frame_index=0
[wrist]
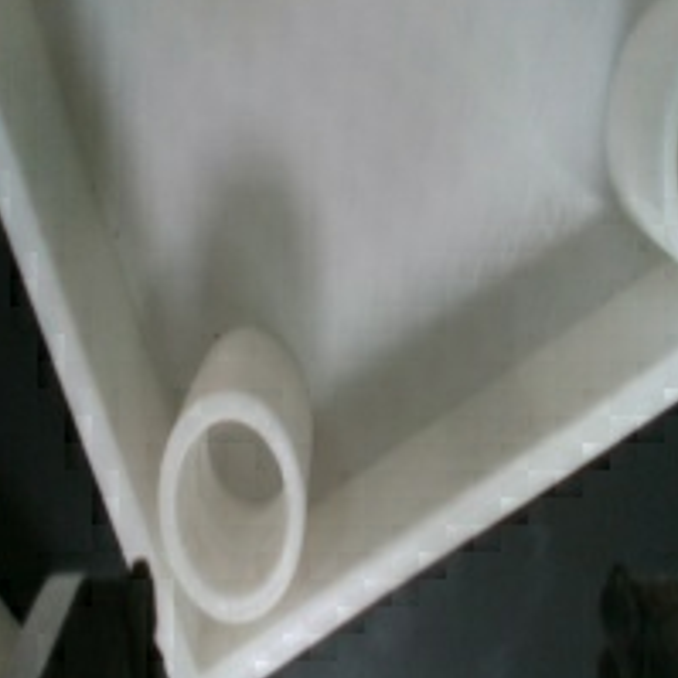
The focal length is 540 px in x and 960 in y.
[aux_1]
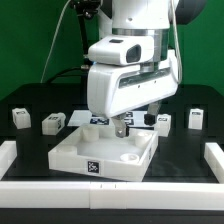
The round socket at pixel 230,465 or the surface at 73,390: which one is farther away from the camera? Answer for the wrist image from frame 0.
the round socket at pixel 230,465

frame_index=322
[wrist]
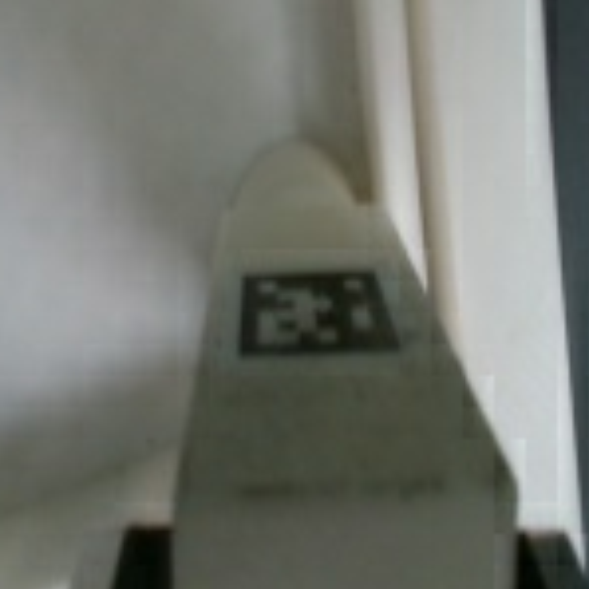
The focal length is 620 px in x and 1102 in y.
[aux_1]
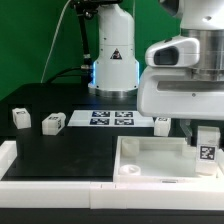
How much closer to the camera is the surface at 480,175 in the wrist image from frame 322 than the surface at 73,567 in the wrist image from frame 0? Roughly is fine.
2 cm

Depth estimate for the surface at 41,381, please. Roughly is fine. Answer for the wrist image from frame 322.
15 cm

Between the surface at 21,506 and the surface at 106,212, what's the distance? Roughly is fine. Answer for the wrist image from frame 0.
6 cm

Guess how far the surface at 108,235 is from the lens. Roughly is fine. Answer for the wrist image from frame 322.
14 cm

